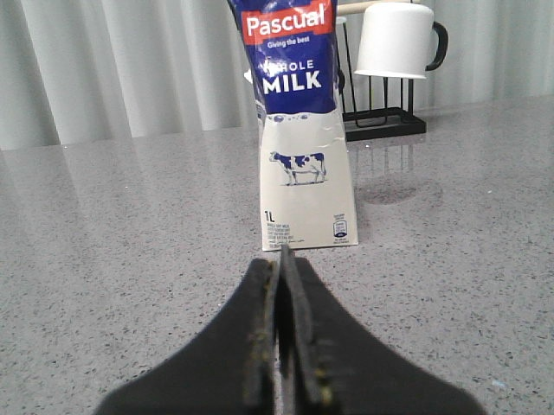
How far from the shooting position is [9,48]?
2.413 ft

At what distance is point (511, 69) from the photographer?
774 mm

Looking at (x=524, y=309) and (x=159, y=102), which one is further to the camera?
(x=159, y=102)

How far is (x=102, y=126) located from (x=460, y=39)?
662 millimetres

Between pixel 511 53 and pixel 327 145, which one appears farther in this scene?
pixel 511 53

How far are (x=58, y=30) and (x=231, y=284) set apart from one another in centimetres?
62.8

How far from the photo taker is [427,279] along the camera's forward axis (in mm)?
276

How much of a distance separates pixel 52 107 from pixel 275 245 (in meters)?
0.611

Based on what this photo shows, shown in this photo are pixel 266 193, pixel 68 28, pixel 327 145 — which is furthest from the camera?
pixel 68 28

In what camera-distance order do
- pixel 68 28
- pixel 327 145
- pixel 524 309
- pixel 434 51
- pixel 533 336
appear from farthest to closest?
1. pixel 68 28
2. pixel 434 51
3. pixel 327 145
4. pixel 524 309
5. pixel 533 336

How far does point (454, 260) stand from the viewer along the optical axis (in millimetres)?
294

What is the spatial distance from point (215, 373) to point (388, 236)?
28.7 centimetres

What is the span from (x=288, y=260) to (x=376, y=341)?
0.141ft

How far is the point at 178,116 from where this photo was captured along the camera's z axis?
786 mm

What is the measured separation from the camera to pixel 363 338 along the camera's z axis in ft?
0.251

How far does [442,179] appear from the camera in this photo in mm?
437

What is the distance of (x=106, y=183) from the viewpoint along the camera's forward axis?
1.782 ft

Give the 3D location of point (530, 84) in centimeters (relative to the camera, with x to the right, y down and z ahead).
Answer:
(45.6, -18.8, 77.4)

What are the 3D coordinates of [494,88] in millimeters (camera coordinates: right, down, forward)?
(388, -179, 767)

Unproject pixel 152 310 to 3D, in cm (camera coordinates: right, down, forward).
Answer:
(-8.1, 8.0, 27.7)

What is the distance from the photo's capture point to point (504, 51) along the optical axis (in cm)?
75.2

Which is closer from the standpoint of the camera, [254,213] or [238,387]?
[238,387]

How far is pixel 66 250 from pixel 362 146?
1.240 feet
